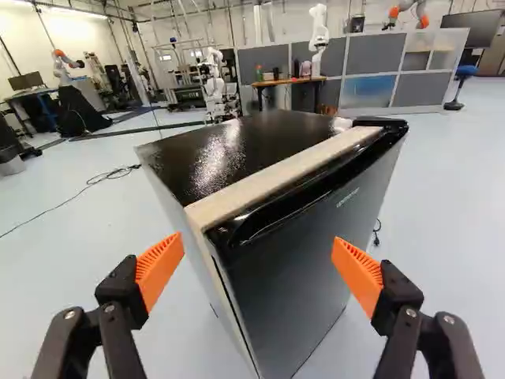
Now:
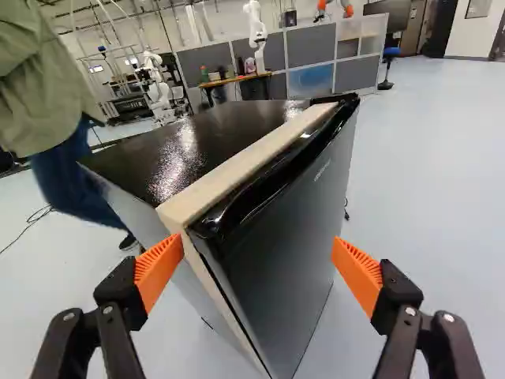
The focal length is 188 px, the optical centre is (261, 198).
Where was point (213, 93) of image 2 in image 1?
[264, 92]
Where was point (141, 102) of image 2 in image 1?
[198, 93]
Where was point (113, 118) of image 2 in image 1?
[172, 105]
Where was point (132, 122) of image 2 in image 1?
[187, 111]
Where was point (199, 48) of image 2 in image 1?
[259, 48]
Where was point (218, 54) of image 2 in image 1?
[276, 54]
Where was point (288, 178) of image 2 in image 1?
[309, 201]
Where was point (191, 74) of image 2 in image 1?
[246, 72]
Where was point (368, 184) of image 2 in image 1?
[409, 212]
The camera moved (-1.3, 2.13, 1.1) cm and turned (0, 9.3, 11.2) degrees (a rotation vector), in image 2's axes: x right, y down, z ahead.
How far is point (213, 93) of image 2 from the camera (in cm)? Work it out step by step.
In image 1: (264, 92)
Lens distortion: small
Corrected for the turn = (264, 92) rotated by (0, -9.3, -11.2) degrees = (212, 94)
Disparity in x = 212 - 213 = -1 px, too small to triangulate
Estimated depth ≈ 308.1 cm
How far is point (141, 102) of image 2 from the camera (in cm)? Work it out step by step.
In image 1: (198, 93)
Lens distortion: small
Corrected for the turn = (198, 93) rotated by (0, -9.3, -11.2) degrees = (140, 103)
Disparity in x = 140 - 141 = -1 px, too small to triangulate
Estimated depth ≈ 455.4 cm
